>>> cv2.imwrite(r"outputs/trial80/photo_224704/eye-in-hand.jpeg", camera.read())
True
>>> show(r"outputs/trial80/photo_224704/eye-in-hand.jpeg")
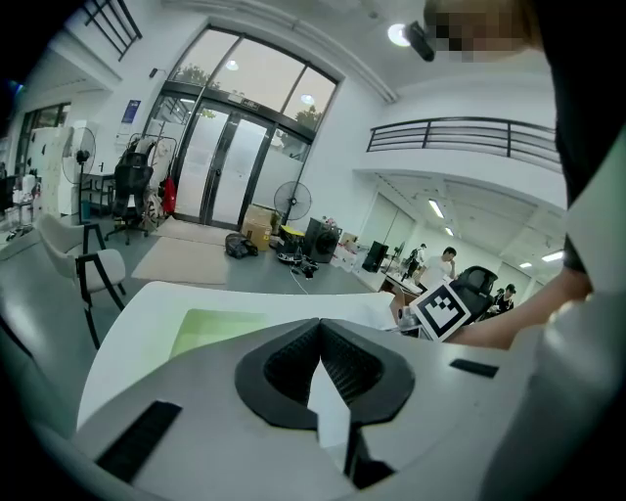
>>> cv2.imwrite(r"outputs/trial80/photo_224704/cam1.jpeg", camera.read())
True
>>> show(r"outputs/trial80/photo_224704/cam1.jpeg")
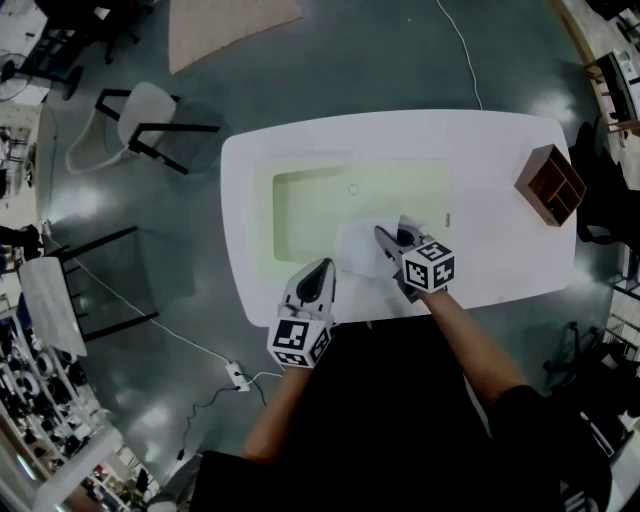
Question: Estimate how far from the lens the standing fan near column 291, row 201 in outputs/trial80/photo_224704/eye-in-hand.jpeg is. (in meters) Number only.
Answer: 2.86

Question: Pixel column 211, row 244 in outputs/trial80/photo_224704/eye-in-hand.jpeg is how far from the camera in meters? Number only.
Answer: 2.10

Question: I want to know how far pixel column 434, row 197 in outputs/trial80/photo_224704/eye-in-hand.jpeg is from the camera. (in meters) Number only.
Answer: 3.17

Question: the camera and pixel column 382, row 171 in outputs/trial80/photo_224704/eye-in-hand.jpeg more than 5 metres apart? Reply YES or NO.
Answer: NO

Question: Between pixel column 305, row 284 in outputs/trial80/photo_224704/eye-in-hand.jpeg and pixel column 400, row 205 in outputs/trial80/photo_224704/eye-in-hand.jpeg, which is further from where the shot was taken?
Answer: pixel column 400, row 205 in outputs/trial80/photo_224704/eye-in-hand.jpeg

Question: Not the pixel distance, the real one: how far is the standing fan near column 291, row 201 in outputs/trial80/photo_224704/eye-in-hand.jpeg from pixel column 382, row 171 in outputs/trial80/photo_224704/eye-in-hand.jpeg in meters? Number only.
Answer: 2.15

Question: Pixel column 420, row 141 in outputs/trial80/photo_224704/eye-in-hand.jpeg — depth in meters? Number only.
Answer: 2.19

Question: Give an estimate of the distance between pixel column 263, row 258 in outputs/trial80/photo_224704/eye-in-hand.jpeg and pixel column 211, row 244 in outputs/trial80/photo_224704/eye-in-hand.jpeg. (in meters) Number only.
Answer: 0.90

